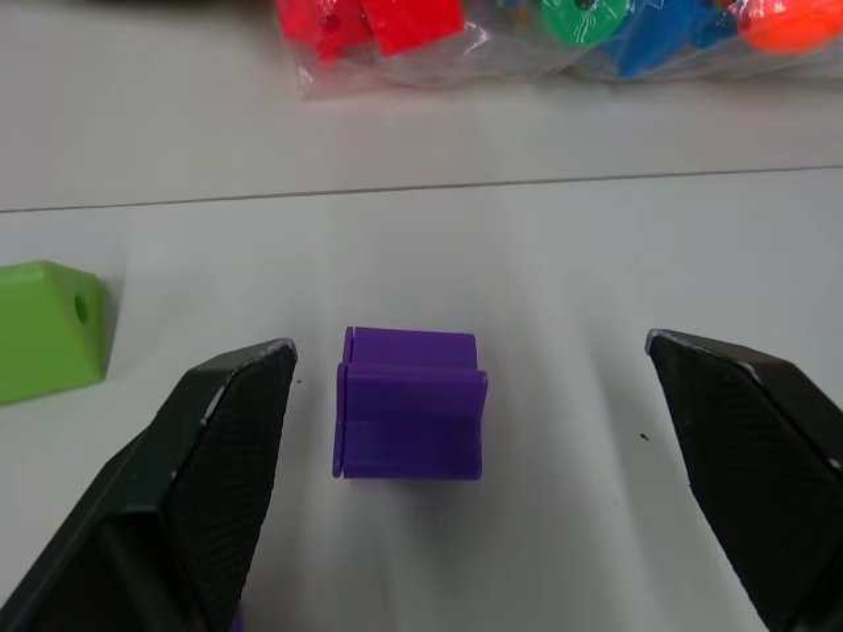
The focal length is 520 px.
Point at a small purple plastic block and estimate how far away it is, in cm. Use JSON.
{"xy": [411, 387], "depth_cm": 11.5}
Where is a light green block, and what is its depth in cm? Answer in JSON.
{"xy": [50, 302], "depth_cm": 11.8}
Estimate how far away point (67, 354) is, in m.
0.124
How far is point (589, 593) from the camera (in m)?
0.115
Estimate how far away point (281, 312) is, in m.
0.147
